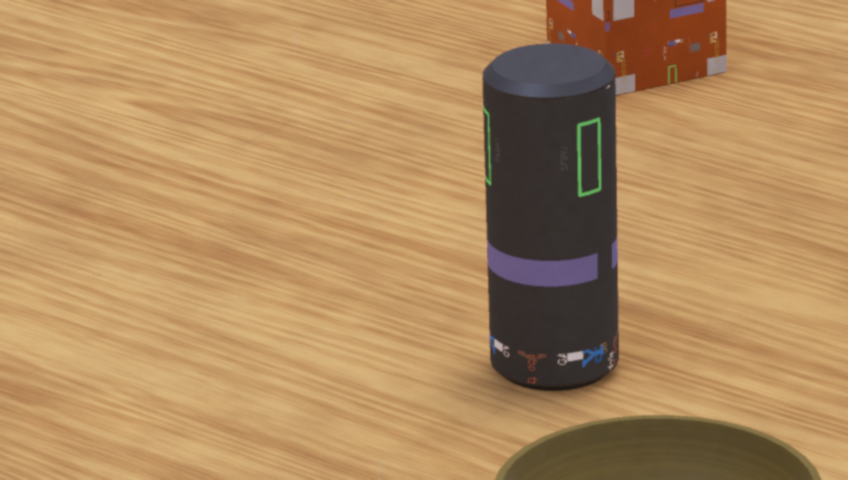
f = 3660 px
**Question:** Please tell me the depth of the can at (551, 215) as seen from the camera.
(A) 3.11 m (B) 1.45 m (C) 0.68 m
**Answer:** (B) 1.45 m

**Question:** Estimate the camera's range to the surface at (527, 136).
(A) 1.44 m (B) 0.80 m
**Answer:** (A) 1.44 m

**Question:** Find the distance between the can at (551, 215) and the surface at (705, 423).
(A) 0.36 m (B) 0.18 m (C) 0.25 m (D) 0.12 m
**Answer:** (D) 0.12 m

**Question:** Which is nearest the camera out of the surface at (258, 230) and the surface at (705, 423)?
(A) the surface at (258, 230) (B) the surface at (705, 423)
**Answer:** (B) the surface at (705, 423)

